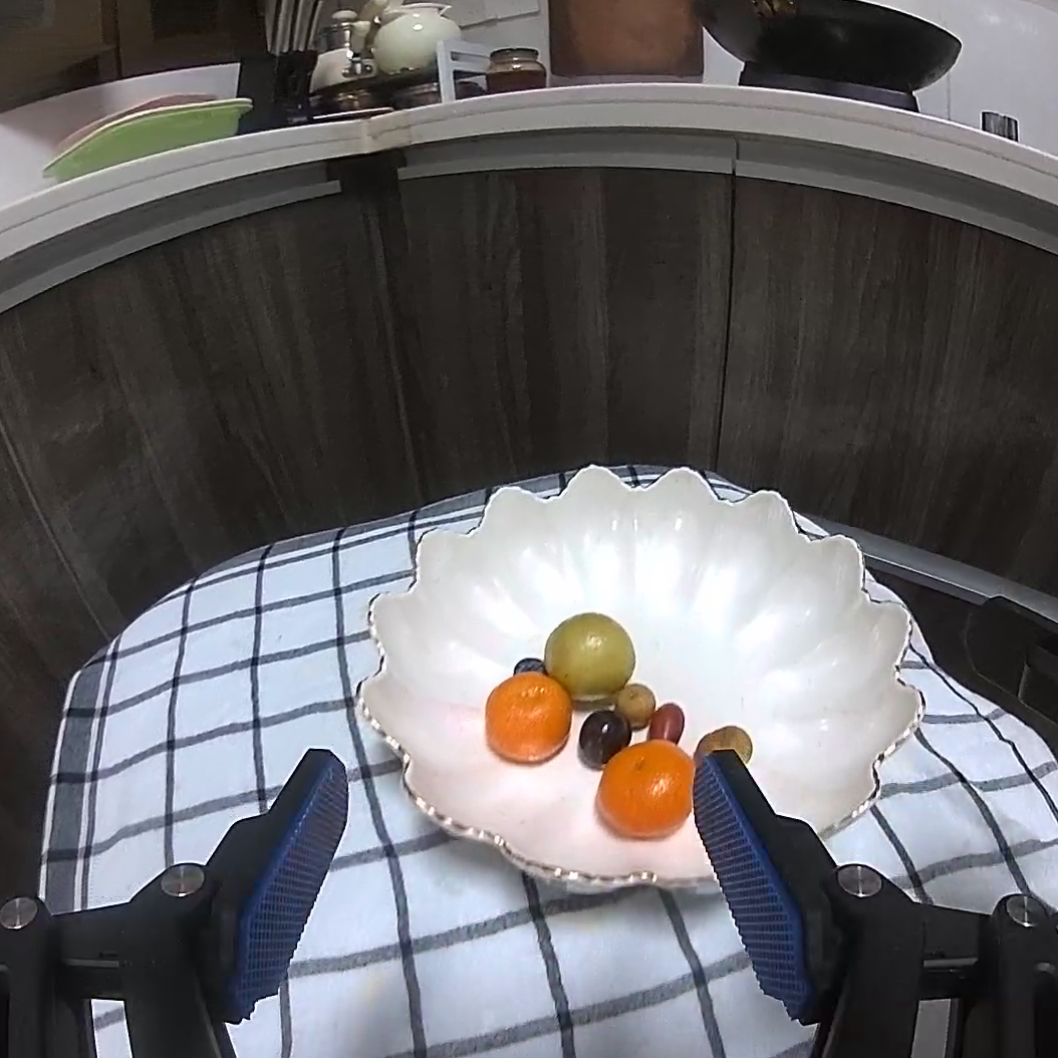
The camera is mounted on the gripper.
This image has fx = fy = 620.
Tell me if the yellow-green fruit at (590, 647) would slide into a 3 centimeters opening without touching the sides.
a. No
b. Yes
a. No
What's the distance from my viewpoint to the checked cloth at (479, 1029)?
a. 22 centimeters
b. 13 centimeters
a. 22 centimeters
